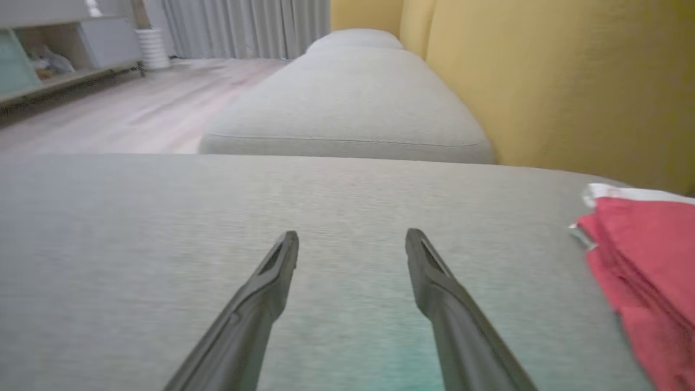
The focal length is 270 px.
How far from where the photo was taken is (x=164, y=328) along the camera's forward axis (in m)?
0.13

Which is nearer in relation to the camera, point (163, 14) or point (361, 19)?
point (361, 19)

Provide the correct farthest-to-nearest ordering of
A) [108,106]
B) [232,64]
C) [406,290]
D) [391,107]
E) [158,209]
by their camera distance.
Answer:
1. [232,64]
2. [108,106]
3. [391,107]
4. [158,209]
5. [406,290]

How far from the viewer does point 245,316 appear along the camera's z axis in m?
0.07

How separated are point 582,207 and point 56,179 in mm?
511

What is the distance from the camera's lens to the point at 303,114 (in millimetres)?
491

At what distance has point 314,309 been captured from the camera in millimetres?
145

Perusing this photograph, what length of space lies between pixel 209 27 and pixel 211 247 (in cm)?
384.3

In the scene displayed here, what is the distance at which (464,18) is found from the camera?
75.9 cm

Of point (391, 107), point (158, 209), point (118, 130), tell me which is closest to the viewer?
point (158, 209)

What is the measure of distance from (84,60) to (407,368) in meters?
2.91

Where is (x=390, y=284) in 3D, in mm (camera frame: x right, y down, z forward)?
(25, 40, 159)

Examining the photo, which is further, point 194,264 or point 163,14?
point 163,14

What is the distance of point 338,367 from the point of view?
122 millimetres

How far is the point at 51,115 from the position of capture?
5.230ft

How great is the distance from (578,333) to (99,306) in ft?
0.85

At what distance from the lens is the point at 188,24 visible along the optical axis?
2959mm

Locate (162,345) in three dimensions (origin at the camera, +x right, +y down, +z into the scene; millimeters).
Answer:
(-89, 62, 126)

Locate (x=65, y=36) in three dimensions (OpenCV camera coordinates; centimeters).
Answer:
(-201.5, -129.7, 176.9)

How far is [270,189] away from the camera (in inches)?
9.48

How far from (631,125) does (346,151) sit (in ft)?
1.35

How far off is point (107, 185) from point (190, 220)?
12.0 centimetres

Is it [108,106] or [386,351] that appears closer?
[386,351]
